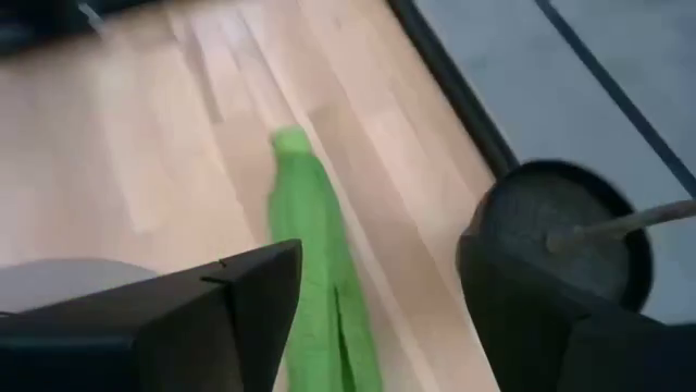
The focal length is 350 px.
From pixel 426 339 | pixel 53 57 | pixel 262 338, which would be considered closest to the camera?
pixel 262 338

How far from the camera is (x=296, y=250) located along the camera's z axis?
98 mm

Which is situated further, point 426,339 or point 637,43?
point 637,43

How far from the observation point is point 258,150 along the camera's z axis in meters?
0.35

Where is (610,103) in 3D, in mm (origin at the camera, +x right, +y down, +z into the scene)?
(1092, -379, 1441)

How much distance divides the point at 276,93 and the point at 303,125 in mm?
49

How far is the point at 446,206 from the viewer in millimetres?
349

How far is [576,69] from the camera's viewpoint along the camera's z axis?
148.6cm

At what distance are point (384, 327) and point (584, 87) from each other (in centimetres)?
160.4

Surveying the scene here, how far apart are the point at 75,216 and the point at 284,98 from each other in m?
0.23

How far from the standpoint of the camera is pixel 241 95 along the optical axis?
370 millimetres

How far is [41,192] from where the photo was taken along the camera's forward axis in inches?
12.64

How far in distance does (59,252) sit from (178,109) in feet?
0.55

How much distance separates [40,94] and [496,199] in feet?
1.45

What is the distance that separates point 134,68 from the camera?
37.0 cm

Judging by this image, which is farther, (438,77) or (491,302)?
(438,77)

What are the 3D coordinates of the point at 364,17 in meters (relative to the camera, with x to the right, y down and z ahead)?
(0.021, -0.211, 0.416)

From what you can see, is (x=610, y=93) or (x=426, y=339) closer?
(x=426, y=339)

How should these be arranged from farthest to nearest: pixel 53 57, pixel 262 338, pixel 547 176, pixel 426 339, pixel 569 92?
pixel 569 92
pixel 53 57
pixel 426 339
pixel 547 176
pixel 262 338

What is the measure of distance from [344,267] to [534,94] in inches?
57.11

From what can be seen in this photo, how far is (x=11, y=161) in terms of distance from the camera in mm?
328

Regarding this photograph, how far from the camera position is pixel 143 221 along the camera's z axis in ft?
1.05

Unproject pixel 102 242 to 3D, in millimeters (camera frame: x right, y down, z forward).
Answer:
(-219, 42, 312)
